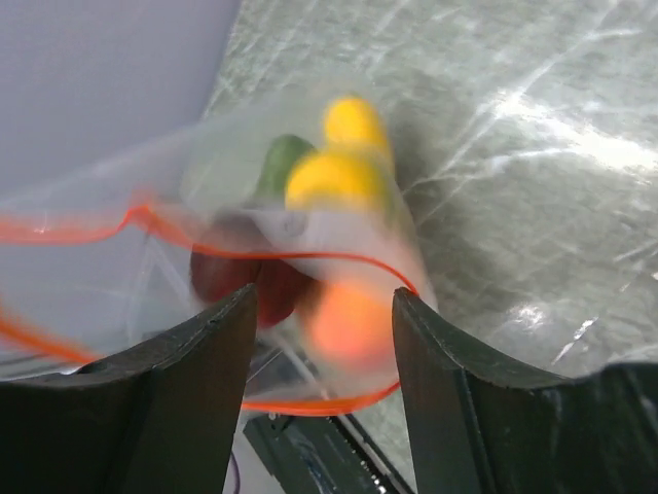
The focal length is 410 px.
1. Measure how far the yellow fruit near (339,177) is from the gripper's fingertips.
approx. 117 mm
